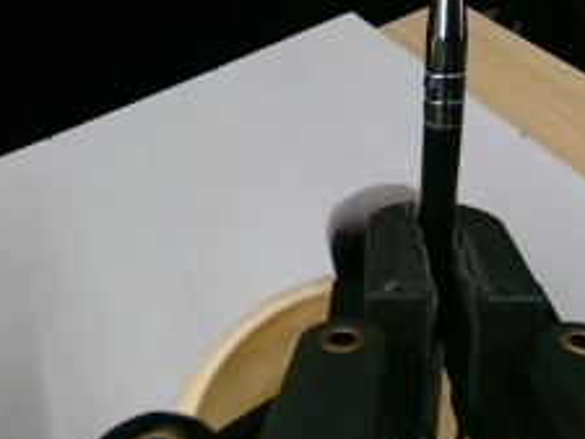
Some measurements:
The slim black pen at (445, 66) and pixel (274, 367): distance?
approx. 112 millimetres
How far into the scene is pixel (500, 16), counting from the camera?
approx. 1217 millimetres
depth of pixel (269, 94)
approx. 398 millimetres
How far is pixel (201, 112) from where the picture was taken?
approx. 399 millimetres
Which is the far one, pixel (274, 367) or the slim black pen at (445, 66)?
pixel (274, 367)
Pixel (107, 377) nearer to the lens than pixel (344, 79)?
yes
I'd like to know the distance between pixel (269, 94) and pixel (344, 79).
approx. 54 millimetres
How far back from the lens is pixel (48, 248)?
approx. 343 millimetres
